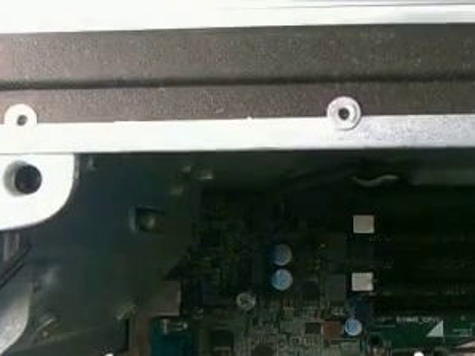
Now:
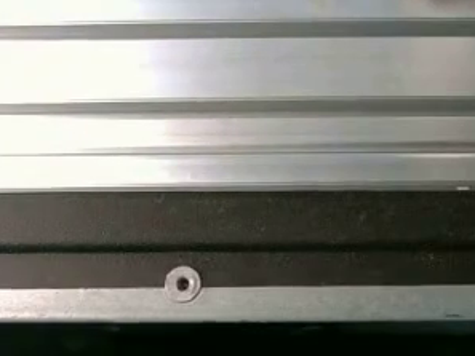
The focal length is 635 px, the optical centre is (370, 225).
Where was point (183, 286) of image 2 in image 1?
[344, 115]
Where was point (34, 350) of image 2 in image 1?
[149, 194]
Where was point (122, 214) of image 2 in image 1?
[283, 47]
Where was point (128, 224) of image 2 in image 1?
[290, 57]
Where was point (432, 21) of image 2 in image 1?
out of view
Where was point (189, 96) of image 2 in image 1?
out of view
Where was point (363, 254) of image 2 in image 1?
out of view
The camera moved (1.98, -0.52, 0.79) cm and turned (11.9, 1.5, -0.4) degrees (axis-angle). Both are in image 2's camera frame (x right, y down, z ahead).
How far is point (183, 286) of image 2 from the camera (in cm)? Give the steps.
In image 1: (344, 115)
Lens distortion: small
Without the rotation = (344, 115) rotated by (-11.9, -1.5, 0.4) degrees = (328, 248)
Shift in x = 328 - 183 = 145 px
Pixels from centre = 328 - 370 = -42 px
Depth = (focal length * move right - pixels from centre * move ahead) / shift = (635 * 1.98 - (-42) * 0.79) / 145 = (1257.3 - (-33.18)) / 145 = 1290.48 / 145 = 8.9 cm
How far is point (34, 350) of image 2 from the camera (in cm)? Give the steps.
In image 1: (149, 194)
Lens distortion: small
Without the rotation = (149, 194) rotated by (-11.9, -1.5, 0.4) degrees = (127, 325)
Shift in x = 127 - 34 = 93 px
Pixels from centre = 127 - 370 = -243 px
Depth = (focal length * move right - pixels from centre * move ahead) / shift = (635 * 1.98 - (-243) * 0.79) / 93 = (1257.3 - (-191.97)) / 93 = 1449.27 / 93 = 15.6 cm
